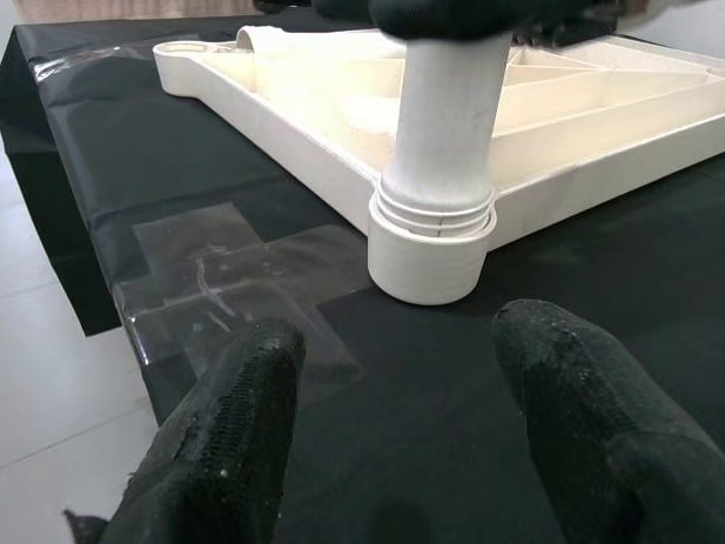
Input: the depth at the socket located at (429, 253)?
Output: 19.4 cm
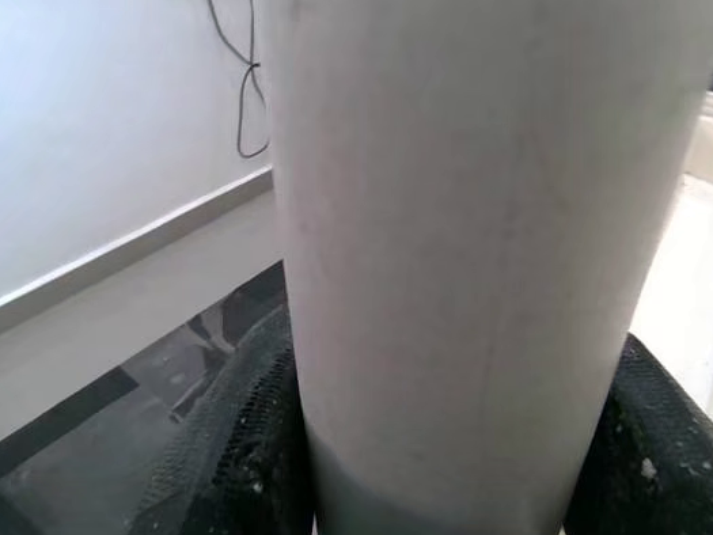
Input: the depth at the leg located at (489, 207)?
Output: 4.7 cm
